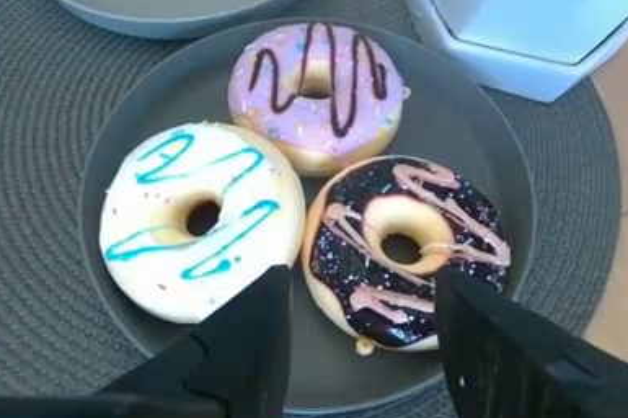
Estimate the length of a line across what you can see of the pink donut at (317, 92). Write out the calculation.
True size: about 8.2 cm
Edges: (254, 43), (385, 144)
Size in pixels = sqrt((385 - 254)^2 + (144 - 43)^2) = 165 px
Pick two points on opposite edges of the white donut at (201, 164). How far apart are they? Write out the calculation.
True size: about 8.2 cm
Edges: (108, 271), (286, 161)
Size in pixels = sqrt((286 - 108)^2 + (271 - 161)^2) = 209 px
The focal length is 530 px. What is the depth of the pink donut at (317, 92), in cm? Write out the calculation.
Distance = focal length * true size / size in pixels = 530 * 8.2 / 165 = 26.3 cm
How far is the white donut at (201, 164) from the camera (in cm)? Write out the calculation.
Distance = focal length * true size / size in pixels = 530 * 8.2 / 209 = 20.8 cm
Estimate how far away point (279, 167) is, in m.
0.213
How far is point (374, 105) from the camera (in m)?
0.242
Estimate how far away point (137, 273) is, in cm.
20.0
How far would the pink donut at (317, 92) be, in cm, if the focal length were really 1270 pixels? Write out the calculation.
Distance = focal length * true size / size in pixels = 1270 * 8.2 / 165 = 63.1 cm
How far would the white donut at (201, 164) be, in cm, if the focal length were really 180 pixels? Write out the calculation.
Distance = focal length * true size / size in pixels = 180 * 8.2 / 209 = 7.1 cm
